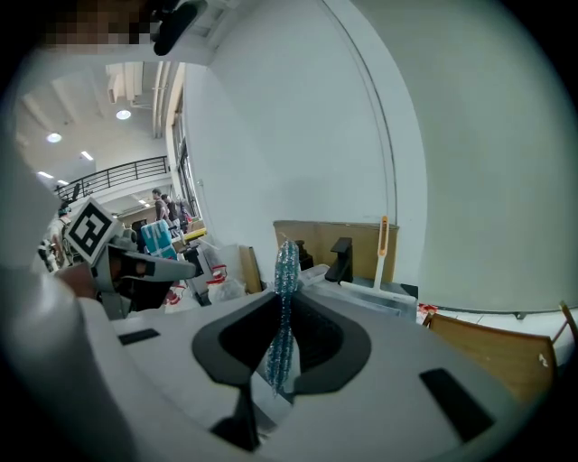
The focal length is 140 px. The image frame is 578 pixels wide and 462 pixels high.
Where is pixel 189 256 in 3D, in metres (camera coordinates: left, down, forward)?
(0.877, 0.266, 1.045)

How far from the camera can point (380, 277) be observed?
14.11 inches

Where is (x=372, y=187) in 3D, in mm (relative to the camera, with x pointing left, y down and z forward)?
(-291, -137, 417)

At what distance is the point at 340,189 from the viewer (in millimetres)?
495

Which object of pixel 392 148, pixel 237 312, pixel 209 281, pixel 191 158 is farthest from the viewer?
pixel 191 158

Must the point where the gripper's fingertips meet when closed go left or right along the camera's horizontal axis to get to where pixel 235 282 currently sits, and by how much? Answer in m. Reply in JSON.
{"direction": "left", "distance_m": 0.370}

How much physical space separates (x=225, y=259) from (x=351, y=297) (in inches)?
42.71

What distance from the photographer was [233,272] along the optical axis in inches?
46.82

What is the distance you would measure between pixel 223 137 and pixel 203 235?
145.1 centimetres

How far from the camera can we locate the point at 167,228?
1.743 m

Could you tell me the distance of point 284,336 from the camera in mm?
99

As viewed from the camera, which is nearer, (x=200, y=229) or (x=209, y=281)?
(x=209, y=281)

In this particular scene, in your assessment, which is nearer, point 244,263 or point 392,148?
point 392,148

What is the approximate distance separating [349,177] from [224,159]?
1032mm

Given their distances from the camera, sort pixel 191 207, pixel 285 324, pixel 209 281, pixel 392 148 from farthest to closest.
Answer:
pixel 191 207 → pixel 209 281 → pixel 392 148 → pixel 285 324

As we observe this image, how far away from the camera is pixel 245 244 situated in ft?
3.825

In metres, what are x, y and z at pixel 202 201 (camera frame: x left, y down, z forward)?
(1.191, -0.353, 1.713)

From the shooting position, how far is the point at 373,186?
41.4cm

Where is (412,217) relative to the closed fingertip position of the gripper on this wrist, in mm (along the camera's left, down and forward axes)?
(-396, -81, 233)

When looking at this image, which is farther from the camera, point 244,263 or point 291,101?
point 244,263

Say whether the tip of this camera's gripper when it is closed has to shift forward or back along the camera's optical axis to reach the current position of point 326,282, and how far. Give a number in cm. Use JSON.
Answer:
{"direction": "forward", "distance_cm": 38.7}

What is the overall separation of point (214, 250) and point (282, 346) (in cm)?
130.5

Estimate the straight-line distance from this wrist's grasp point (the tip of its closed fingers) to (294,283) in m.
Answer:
0.015

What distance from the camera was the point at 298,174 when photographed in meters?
0.607

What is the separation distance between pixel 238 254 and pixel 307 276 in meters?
0.898

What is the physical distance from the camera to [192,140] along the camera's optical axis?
1.531 m

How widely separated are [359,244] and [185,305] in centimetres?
98.1
